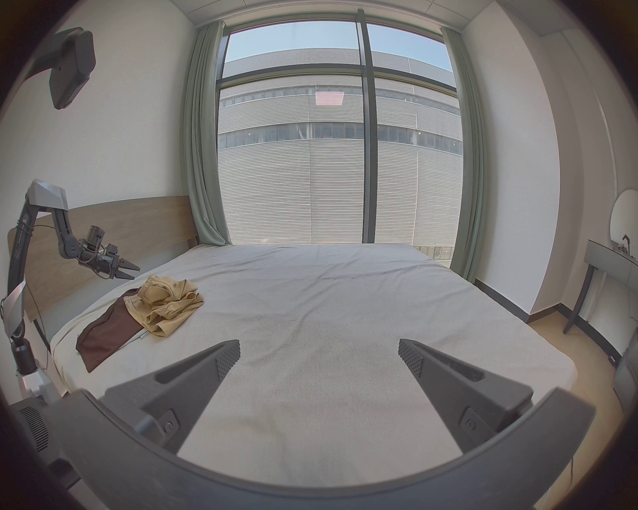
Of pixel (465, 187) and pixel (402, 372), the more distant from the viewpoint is pixel (465, 187).
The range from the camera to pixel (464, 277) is 1.38 metres.
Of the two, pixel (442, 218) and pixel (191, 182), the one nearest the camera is pixel (191, 182).
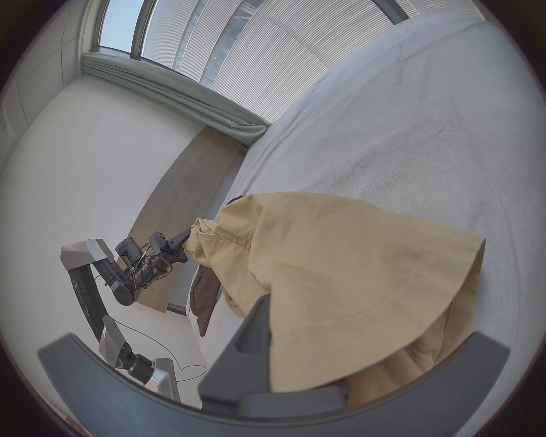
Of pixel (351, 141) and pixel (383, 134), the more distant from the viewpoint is pixel (351, 141).
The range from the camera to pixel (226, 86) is 0.91 metres.
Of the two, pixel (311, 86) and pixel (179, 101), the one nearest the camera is pixel (311, 86).
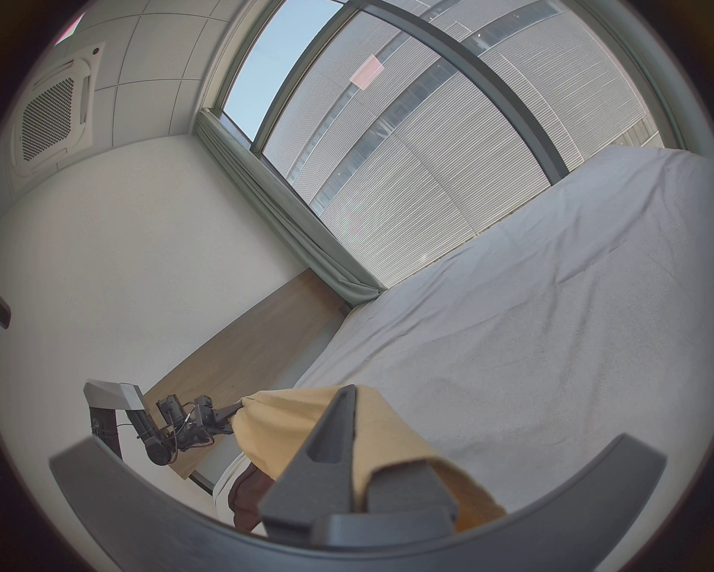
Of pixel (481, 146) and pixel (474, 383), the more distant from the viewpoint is pixel (481, 146).
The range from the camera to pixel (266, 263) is 1.32 metres.
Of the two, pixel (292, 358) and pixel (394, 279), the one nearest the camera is pixel (292, 358).
